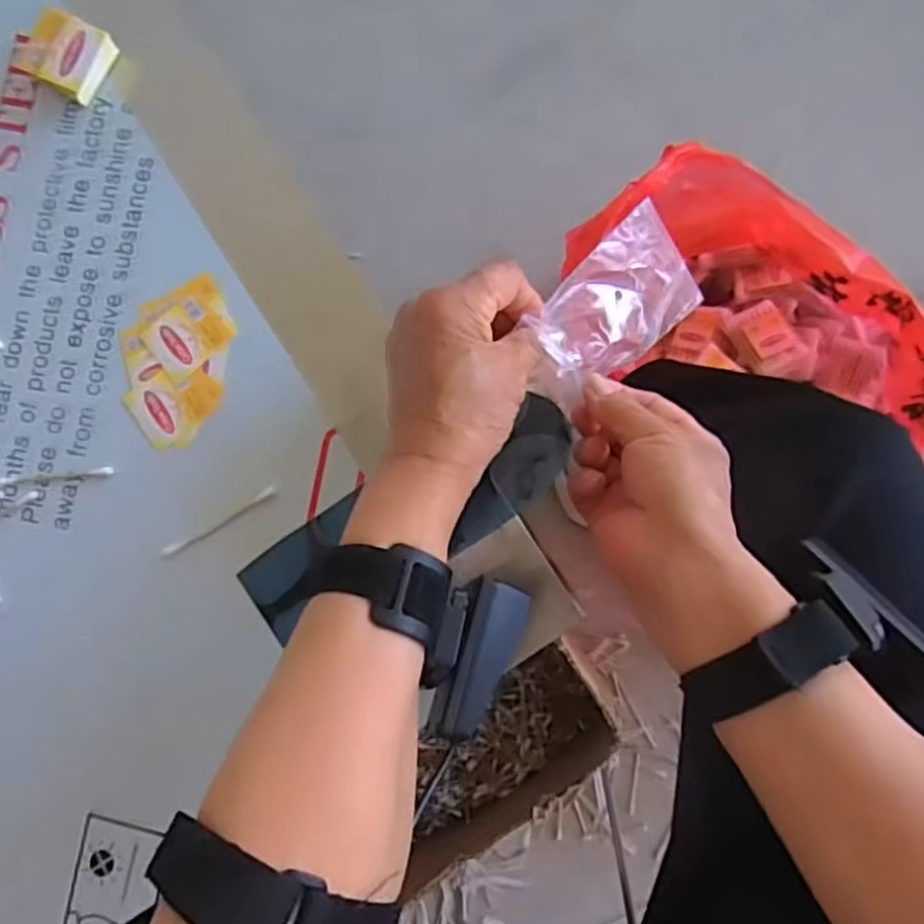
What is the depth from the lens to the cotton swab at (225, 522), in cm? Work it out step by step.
Edges: (161, 557), (277, 490)
Real size across the view ≈ 7.5 cm
Size in pixels = sqrt((277 - 161)^2 + (557 - 490)^2) = 134 px
Focal length ≈ 720 px
Distance = focal length * real size / size in pixels = 720 * 7.5 / 134 = 40.3 cm
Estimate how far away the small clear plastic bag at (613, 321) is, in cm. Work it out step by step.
Edges: (534, 391), (679, 251)
Real size across the view ≈ 10.6 cm
Size in pixels = sqrt((679 - 534)^2 + (391 - 251)^2) = 202 px
Distance = focal length * real size / size in pixels = 720 * 10.6 / 202 = 37.8 cm
